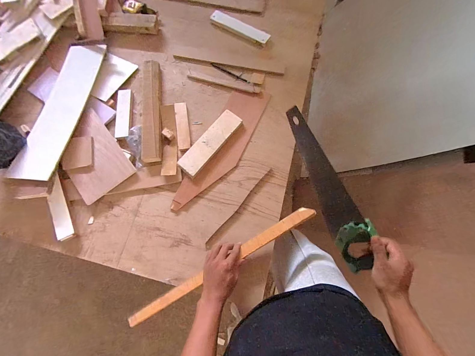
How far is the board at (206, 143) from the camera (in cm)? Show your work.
Edges: (235, 114), (183, 171)
True size: about 24.7 cm
Apparent size = sqrt((235 - 183)^2 + (171 - 114)^2) = 77 px
Focal length: about 210 px
Distance = focal length * true size / apparent size = 210 * 24.7 / 77 = 67.4 cm
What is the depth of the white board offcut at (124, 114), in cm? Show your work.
Edges: (125, 89), (122, 138)
True size: about 16.5 cm
Apparent size = sqrt((125 - 122)^2 + (138 - 89)^2) = 49 px
Distance = focal length * true size / apparent size = 210 * 16.5 / 49 = 70.7 cm
